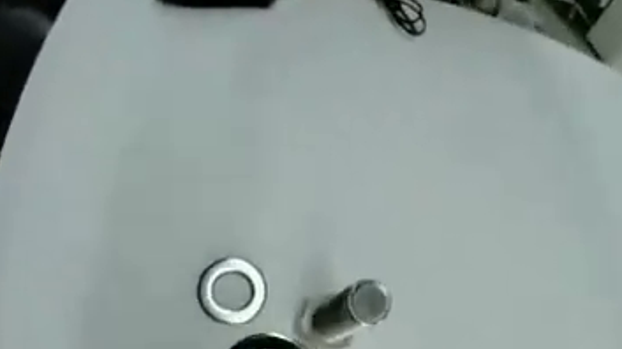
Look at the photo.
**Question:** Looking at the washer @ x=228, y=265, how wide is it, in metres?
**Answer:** 0.035 m

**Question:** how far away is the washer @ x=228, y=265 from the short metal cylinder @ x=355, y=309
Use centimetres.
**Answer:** approx 8.8 cm

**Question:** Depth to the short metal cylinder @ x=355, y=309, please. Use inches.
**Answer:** Depth: 5.2 in.

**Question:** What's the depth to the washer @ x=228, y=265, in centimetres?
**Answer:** Approximately 20.2 cm.

